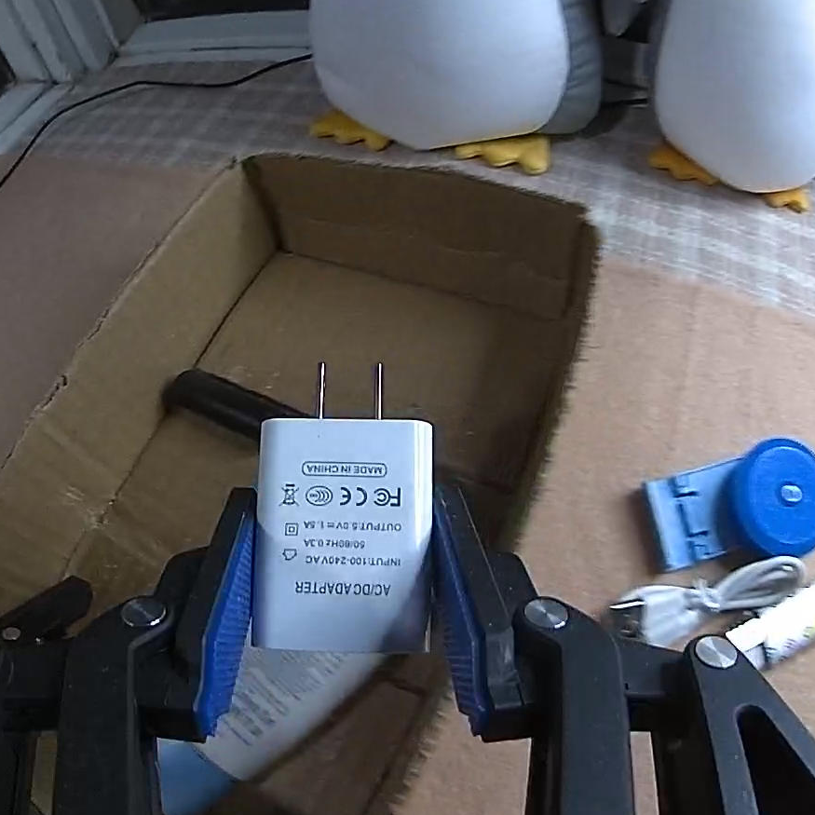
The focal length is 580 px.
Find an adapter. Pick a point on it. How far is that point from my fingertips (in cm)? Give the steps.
Where the fingertips would meet: at (348, 513), depth ≈ 12.9 cm
Adapter: at (342, 488), depth ≈ 10.9 cm
Ahead = object depth - fingertip depth = 10.9 - 12.9 = -2.0 cm
Right of the fingertips ≈ -0.1 cm
Down from the fingertips ≈ -1.1 cm
Straight-line distance = √(ahead² + right² + down²) = √((-2.0)² + (-0.1)² + (-1.1)²) = 2.3 cm
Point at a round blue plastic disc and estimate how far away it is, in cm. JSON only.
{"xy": [782, 505], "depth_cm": 16.3}
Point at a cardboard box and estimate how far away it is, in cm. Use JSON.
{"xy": [451, 278], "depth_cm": 25.3}
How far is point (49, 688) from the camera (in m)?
0.063
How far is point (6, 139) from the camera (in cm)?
47.4
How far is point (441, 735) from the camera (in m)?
0.165
